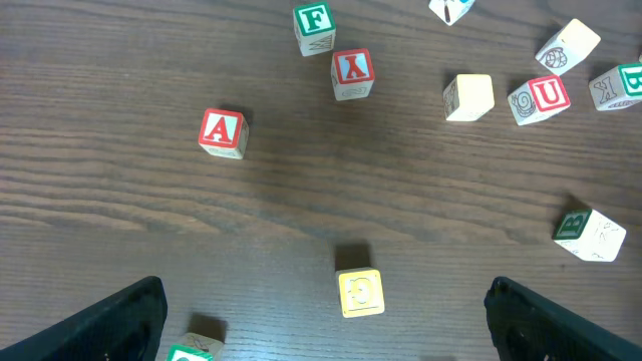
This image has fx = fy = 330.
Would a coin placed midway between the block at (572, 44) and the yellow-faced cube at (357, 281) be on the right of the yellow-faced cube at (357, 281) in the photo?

Yes.

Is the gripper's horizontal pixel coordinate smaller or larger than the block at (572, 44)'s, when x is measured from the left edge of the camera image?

Smaller.

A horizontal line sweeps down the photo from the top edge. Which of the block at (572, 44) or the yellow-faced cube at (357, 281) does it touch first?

The block.

